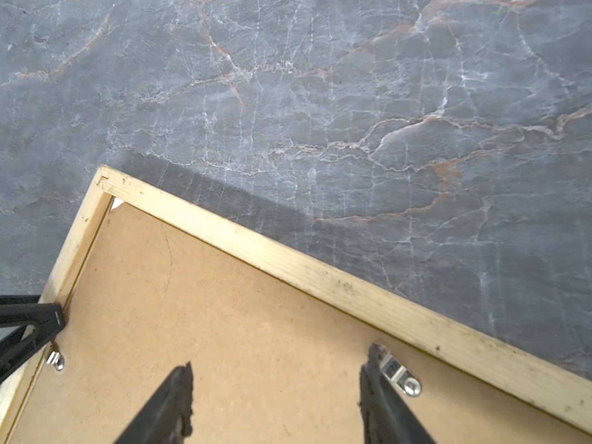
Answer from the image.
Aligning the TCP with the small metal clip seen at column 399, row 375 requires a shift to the right.
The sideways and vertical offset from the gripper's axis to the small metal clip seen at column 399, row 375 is 2.1 inches right and 1.0 inches down.
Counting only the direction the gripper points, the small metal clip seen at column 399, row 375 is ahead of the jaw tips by 0.9 inches.
